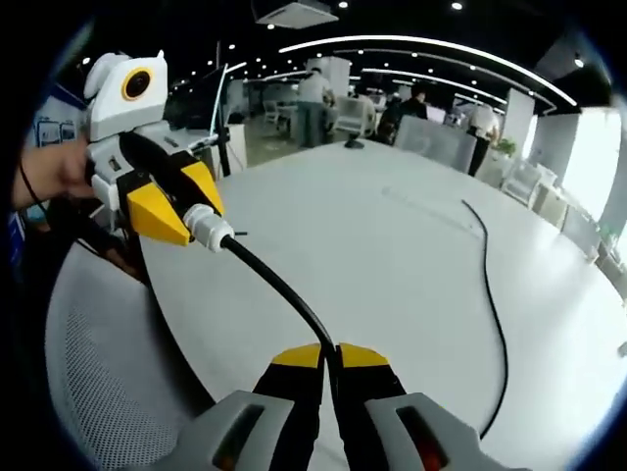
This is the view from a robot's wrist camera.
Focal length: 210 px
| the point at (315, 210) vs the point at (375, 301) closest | point at (375, 301) |
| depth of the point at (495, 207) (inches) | 22 |
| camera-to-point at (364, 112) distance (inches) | 99 |
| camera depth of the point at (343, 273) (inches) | 13 |
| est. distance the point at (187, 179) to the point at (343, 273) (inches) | 10 |
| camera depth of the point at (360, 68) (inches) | 155 |
